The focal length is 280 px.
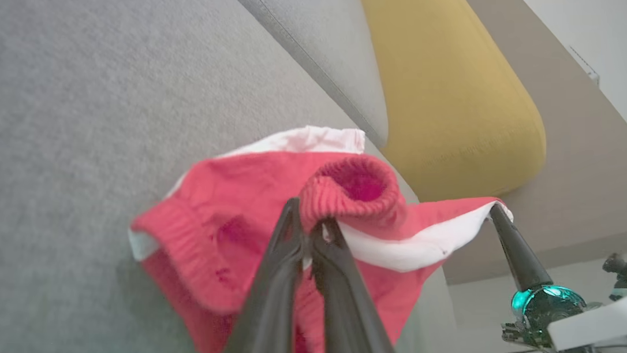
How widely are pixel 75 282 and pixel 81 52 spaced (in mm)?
104

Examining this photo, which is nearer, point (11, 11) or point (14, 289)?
point (14, 289)

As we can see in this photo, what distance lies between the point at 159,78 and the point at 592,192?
1.040 meters

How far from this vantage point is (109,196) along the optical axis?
0.380 feet

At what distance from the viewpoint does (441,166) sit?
737 millimetres

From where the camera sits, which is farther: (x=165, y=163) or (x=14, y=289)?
(x=165, y=163)

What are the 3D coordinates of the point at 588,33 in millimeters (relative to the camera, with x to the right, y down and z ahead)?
(1189, -620, 1196)

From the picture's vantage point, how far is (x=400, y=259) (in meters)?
0.137

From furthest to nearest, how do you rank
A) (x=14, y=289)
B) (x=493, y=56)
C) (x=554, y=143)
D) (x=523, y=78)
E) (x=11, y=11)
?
(x=523, y=78) > (x=554, y=143) > (x=493, y=56) > (x=11, y=11) > (x=14, y=289)

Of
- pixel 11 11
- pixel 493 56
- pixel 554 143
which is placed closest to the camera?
pixel 11 11

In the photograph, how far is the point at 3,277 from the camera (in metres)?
0.083

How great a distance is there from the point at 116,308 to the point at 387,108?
0.863 m

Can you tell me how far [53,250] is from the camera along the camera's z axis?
0.095m

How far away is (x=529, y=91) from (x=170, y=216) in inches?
47.89

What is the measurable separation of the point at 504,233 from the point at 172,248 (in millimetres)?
287

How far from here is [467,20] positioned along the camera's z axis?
89.2 cm

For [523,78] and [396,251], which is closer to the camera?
[396,251]

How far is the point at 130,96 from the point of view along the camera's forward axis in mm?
139

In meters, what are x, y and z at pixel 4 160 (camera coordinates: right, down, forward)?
(-0.109, -0.006, 0.092)

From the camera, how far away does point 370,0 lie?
1212 millimetres

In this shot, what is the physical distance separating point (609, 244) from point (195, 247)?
1056 millimetres

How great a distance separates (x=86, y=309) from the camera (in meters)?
0.098

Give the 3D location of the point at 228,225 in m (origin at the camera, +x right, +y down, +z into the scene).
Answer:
(-0.044, 0.025, 0.144)
